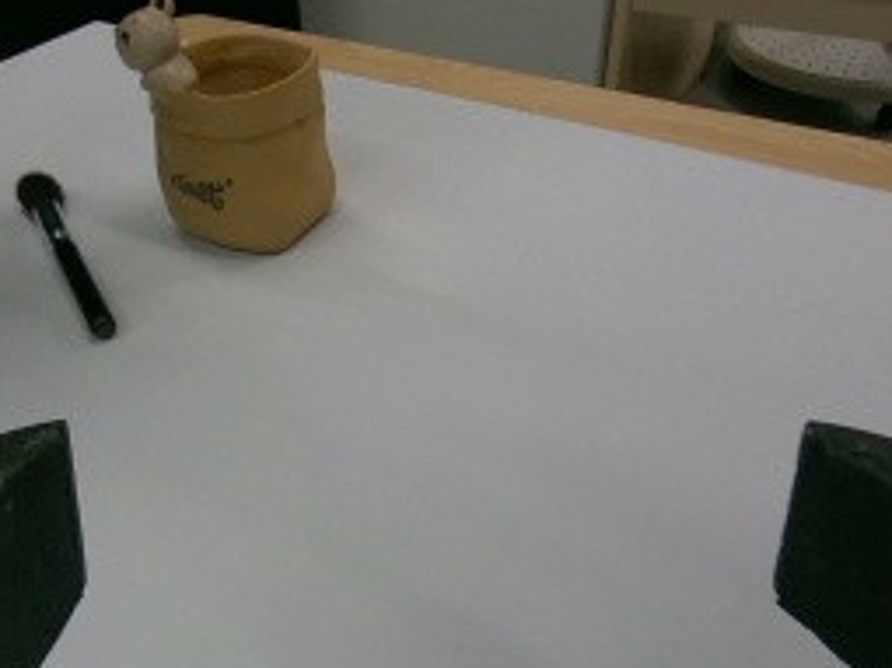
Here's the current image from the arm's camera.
- true width of the tan cloth pot at pixel (239, 127): 7.4 centimeters
